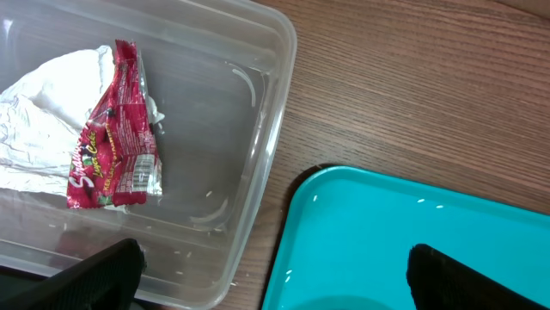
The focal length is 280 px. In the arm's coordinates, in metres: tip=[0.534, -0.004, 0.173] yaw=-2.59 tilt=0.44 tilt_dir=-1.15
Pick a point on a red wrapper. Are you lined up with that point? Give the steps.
Red wrapper: pixel (115, 167)
Spot straight below the gripper: (263, 186)
Offset right in the picture ≈ -0.120 m
Offset up in the picture ≈ 0.020 m
Picture right, in the arm's axes = (cos(yaw), sin(yaw)) = (cos(-2.59), sin(-2.59)) = (-0.852, -0.524)
Picture up, in the arm's axes = (-sin(yaw), cos(yaw)) = (0.524, -0.852)
Move = offset right × picture right + offset up × picture up = -0.120 × (-0.852, -0.524) + 0.020 × (0.524, -0.852) = (0.113, 0.046) m
New position = tip + move = (0.534, -0.004) + (0.113, 0.046) = (0.647, 0.042) m
Length of the move = √(0.113² + 0.046²) = 0.122 m
Lined up (within 0.02 m)? 0.122 ≥ 0.02, so no
